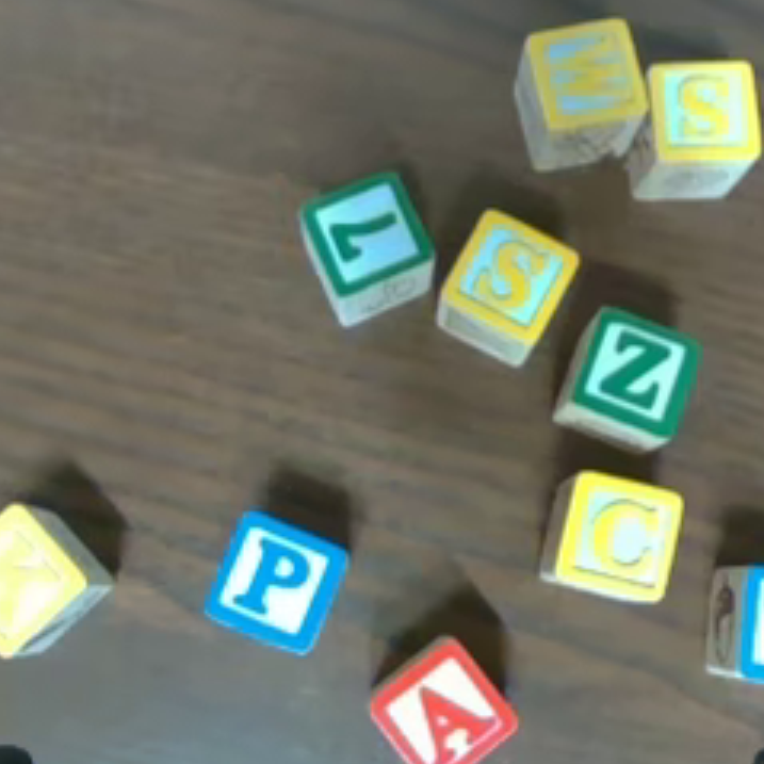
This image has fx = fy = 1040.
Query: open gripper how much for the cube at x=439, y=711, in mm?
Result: 30 mm.
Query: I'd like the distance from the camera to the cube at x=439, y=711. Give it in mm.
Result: 272 mm.
